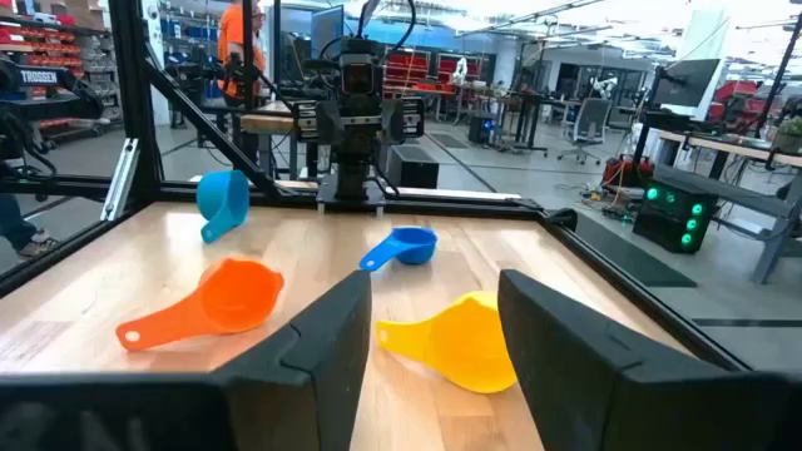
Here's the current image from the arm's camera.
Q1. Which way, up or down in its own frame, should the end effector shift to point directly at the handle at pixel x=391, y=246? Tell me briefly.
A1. You'd move down.

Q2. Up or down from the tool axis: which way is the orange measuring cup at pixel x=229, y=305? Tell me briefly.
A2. Move the gripper down.

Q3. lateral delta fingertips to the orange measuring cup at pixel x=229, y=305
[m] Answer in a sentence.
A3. In the left-right direction, the orange measuring cup at pixel x=229, y=305 is displaced from the claw by 0.175 meters to the left.

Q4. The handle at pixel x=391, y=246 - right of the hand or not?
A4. nope

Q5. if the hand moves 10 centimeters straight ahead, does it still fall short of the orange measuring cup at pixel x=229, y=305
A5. yep

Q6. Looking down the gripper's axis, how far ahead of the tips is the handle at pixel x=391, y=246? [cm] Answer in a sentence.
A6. Moving straight along its axis, the tool tip reaches the level of the handle at pixel x=391, y=246 after 40.4 centimeters.

